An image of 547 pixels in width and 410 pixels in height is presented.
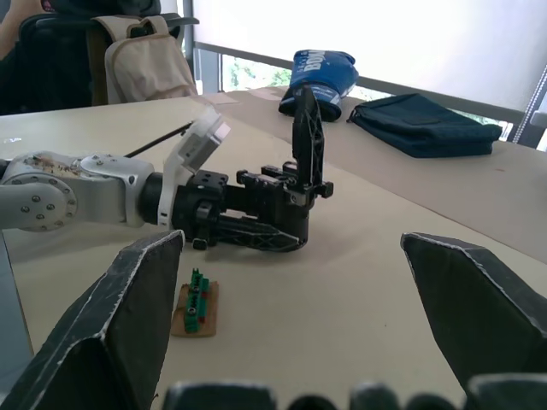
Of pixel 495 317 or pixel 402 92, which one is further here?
pixel 402 92

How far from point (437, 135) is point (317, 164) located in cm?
36.1

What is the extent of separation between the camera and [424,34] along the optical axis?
907mm

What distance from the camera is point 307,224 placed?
0.30m

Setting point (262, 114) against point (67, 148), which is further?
point (262, 114)

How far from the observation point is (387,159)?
547 mm

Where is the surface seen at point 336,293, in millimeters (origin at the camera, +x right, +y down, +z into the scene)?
(48, 73, 271)

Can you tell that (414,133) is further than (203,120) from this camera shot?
Yes

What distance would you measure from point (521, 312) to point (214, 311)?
0.698 ft

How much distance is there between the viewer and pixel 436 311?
8.7 cm

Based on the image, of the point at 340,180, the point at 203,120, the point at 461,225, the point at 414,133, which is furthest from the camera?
the point at 414,133

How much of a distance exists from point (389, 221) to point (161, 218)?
9.47 inches

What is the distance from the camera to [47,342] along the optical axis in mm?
58

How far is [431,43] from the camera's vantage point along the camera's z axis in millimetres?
896

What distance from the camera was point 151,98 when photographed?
3.103ft

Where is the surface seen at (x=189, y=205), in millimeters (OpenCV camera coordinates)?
(-73, 3, 283)

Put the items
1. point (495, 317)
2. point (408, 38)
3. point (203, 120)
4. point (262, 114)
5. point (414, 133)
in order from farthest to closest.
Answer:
point (408, 38) > point (262, 114) > point (414, 133) > point (203, 120) > point (495, 317)

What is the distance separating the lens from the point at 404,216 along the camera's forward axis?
1.272 feet

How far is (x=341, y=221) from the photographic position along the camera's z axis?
1.205 ft

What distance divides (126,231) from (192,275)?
0.11 meters

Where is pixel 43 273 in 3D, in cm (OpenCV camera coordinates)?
(-18.7, 5.7, 26.5)

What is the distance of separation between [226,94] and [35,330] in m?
0.74

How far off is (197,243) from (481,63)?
86.2cm
